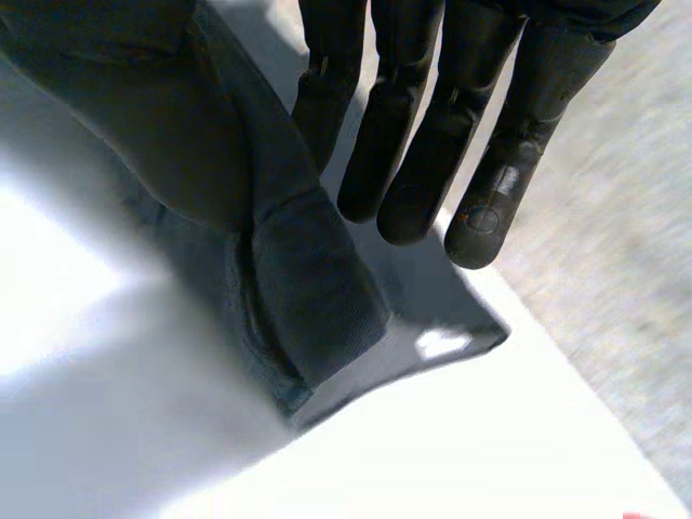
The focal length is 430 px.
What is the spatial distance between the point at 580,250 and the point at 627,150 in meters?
0.13

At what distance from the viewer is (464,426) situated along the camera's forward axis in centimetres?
28.6

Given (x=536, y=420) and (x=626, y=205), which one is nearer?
(x=536, y=420)

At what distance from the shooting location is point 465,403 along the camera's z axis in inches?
11.95

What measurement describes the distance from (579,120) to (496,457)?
0.44 meters

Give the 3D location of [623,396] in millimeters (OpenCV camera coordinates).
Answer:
(363, 181, 544)

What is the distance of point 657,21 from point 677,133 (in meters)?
0.13

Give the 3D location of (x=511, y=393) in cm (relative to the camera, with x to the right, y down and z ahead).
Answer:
(14.7, 11.9, 36.8)

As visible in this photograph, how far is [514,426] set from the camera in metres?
0.33

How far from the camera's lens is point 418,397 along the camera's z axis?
26.8 cm

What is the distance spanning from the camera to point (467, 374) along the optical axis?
33.0 cm

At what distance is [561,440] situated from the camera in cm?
38.1

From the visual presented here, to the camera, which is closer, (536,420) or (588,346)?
(536,420)

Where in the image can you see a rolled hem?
[315, 281]

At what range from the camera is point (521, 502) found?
10.81 inches

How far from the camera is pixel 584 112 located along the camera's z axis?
0.53 meters

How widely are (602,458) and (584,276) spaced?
22.5 cm
